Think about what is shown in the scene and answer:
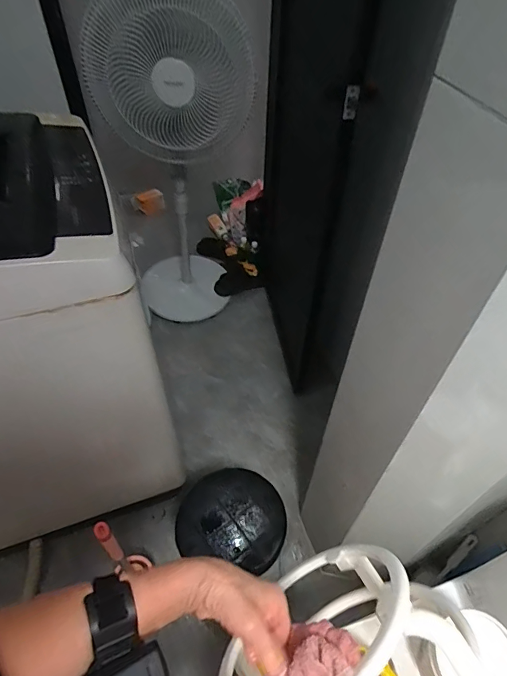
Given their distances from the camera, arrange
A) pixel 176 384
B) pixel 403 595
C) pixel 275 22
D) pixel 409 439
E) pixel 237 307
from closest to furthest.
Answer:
pixel 403 595 → pixel 409 439 → pixel 275 22 → pixel 176 384 → pixel 237 307

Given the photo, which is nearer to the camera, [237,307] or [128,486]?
[128,486]

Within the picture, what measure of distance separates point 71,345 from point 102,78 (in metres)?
0.845

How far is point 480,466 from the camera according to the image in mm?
844

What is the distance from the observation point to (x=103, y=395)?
888mm

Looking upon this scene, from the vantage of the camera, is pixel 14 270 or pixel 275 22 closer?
pixel 14 270

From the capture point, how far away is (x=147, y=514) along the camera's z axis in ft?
4.020

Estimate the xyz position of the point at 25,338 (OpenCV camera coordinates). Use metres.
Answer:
(-0.349, 0.002, 0.671)

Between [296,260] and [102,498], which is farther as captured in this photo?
[296,260]

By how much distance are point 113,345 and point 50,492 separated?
495 mm

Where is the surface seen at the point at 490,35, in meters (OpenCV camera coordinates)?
(0.217, -0.276, 0.388)

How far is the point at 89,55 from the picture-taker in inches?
42.77

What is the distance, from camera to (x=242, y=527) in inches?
37.75

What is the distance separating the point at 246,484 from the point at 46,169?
79.7cm

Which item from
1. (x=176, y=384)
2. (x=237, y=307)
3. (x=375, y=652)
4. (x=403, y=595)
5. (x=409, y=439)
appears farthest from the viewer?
(x=237, y=307)

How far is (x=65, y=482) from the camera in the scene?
1035mm

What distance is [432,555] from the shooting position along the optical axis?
40.80 inches

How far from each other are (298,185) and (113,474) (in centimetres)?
117.4

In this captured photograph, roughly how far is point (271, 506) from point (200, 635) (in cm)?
50.0

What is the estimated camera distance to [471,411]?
83.7cm

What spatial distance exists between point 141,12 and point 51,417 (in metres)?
0.933

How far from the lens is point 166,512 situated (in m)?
1.243

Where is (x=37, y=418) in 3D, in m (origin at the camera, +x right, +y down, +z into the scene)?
(-0.423, 0.161, 0.849)
